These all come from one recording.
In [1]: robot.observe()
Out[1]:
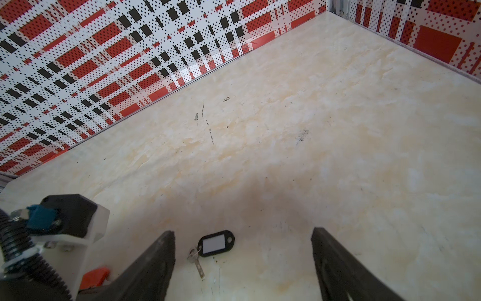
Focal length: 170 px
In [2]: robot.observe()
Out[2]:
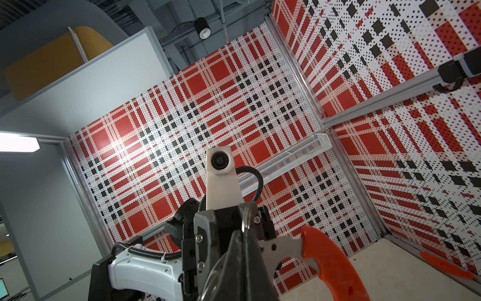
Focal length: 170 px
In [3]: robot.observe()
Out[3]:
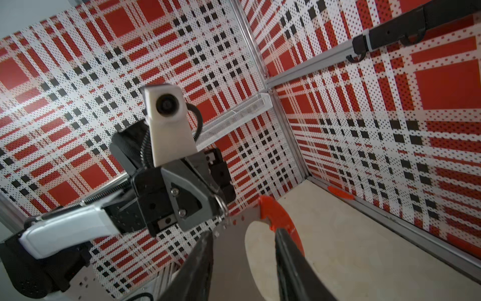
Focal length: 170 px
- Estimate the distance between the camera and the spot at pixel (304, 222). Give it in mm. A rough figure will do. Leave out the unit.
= 605
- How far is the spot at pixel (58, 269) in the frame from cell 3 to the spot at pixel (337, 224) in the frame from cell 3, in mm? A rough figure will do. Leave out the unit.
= 678
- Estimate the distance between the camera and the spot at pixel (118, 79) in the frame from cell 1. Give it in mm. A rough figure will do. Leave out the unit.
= 494
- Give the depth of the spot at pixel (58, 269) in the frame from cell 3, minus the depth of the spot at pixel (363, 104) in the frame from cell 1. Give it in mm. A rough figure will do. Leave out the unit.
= 69
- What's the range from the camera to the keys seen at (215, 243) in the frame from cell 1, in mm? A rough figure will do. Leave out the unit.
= 205
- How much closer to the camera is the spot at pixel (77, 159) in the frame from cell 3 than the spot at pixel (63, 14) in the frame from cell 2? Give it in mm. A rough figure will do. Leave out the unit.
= 715
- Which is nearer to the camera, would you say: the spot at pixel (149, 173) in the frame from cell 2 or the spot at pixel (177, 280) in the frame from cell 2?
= spot at pixel (177, 280) in the frame from cell 2
